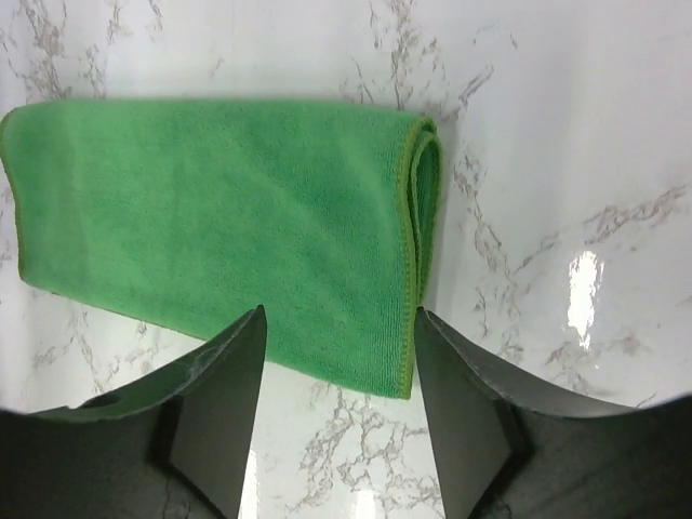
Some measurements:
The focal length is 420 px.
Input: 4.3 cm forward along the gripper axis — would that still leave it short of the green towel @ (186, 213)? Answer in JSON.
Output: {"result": true}
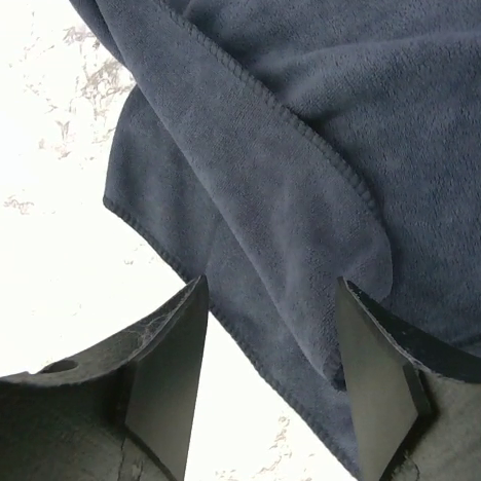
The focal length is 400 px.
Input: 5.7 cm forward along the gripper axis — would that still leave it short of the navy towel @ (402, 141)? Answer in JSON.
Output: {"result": true}
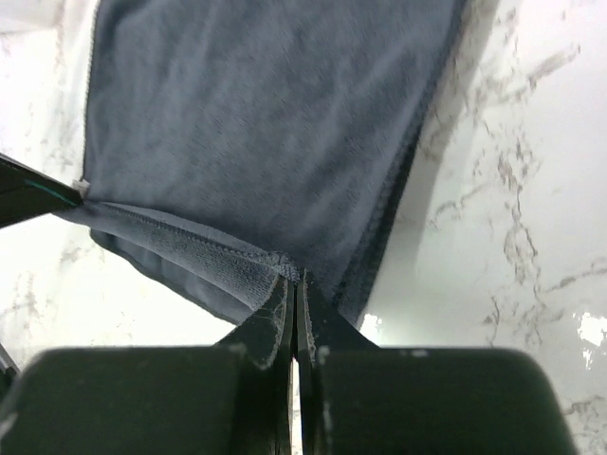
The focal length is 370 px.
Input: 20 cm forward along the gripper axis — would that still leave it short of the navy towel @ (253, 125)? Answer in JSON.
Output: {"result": false}
